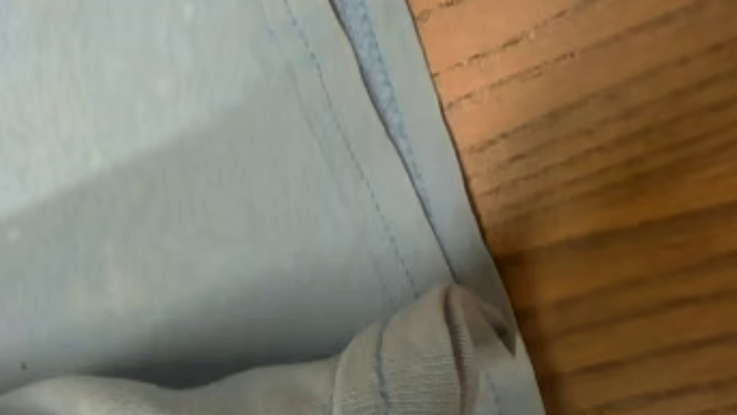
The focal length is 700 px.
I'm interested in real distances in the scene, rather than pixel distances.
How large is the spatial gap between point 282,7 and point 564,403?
0.353 feet

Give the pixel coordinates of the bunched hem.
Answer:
(407,385)

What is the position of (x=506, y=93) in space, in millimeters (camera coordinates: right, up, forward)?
(29, 24, 148)

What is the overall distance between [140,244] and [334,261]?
0.050 meters

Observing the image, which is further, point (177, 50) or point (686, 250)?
point (177, 50)

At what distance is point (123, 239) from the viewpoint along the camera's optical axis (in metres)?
0.173

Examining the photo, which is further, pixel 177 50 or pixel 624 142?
pixel 177 50

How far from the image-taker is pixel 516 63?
14.6cm

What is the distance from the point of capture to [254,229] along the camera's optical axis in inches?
6.48

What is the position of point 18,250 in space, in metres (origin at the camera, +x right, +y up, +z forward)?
(-0.092, -0.011, 0.181)

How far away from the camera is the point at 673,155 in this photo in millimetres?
141

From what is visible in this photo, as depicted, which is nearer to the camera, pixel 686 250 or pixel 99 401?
pixel 686 250

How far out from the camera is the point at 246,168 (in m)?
0.163

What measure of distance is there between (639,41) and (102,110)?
0.124 meters

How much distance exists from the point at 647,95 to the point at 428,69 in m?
0.045

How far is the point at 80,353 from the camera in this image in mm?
181

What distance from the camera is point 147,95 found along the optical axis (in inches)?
6.58

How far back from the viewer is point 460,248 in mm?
154
